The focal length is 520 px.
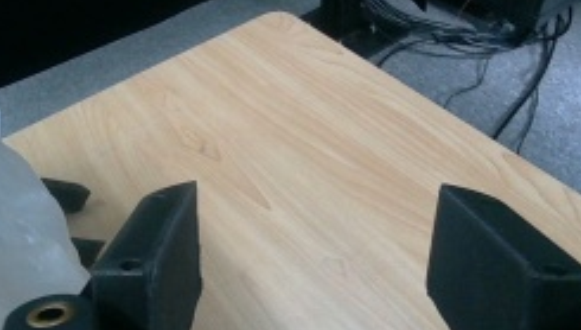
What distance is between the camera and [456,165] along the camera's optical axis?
442mm

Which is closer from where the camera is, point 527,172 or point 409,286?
point 409,286

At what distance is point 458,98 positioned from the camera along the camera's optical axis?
142.1 cm

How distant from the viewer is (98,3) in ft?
4.189

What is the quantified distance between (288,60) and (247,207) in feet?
0.658

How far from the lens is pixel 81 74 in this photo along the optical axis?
149.8 cm

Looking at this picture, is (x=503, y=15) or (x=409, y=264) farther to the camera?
(x=503, y=15)

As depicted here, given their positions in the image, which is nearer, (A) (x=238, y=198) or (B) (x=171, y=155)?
(A) (x=238, y=198)

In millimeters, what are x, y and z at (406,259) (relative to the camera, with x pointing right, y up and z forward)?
(85, -70, 380)

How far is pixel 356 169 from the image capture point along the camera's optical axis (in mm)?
442

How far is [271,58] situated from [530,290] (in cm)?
50.4

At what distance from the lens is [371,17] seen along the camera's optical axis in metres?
1.625

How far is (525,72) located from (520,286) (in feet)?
5.111

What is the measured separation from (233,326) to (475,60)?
1368mm

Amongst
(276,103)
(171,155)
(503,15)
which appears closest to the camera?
(171,155)

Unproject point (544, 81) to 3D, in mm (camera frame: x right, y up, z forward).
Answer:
(683, 222, 1443)

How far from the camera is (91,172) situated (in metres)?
0.452

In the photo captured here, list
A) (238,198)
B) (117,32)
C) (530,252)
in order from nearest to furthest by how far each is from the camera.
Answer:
(530,252), (238,198), (117,32)

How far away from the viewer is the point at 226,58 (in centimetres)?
56.0

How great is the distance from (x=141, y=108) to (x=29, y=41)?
881 mm

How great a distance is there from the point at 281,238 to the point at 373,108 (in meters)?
0.172

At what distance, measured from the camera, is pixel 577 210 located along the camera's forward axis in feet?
1.331

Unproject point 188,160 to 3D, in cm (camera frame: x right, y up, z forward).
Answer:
(-9.1, 0.4, 45.8)
